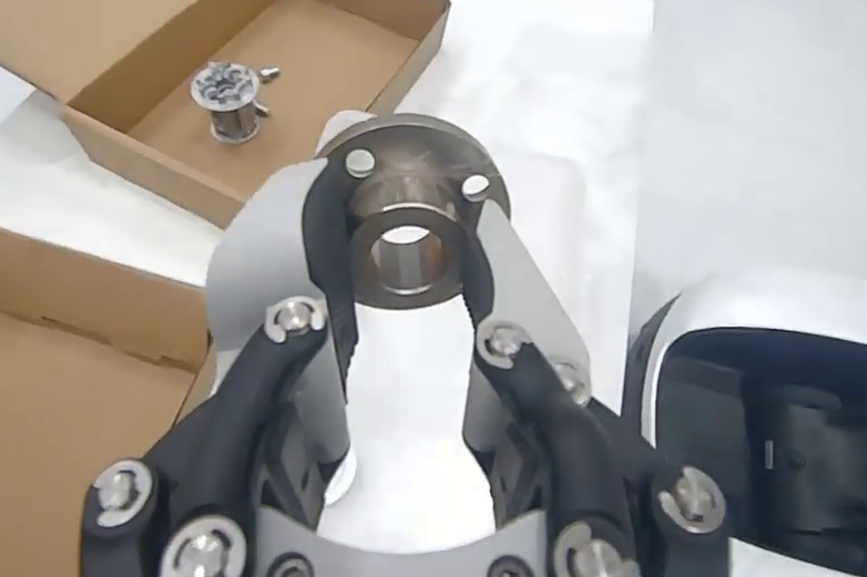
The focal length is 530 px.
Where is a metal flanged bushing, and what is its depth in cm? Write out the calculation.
Pixel: (425, 183)
Edges: (398, 114), (445, 300)
Size in the image = sqrt((445 - 398)**2 + (300 - 114)**2) = 192 px
True size ~ 4.9 cm
Distance from the camera = focal length * true size / size in the image = 530 * 4.9 / 192 = 13.5 cm
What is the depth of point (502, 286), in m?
0.10
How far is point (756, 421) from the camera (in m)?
0.73
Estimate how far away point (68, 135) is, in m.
0.49
